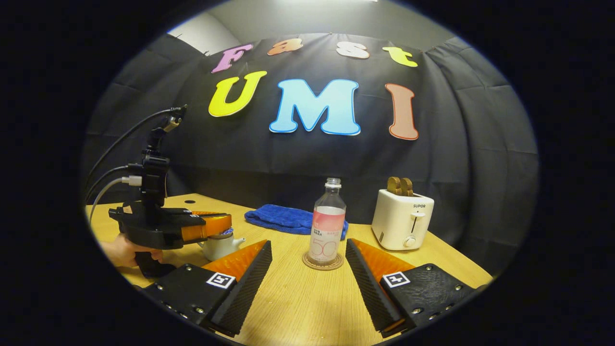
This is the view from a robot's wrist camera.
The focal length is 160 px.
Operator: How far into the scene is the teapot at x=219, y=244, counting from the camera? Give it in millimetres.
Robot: 221mm
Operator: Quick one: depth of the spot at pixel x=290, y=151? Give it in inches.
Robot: 22.5in
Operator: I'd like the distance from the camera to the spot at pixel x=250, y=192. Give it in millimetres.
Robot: 630mm
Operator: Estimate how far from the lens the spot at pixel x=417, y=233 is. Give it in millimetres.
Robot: 285mm
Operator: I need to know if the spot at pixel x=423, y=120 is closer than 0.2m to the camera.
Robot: nope
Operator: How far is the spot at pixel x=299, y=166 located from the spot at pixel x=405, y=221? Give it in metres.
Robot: 0.416m
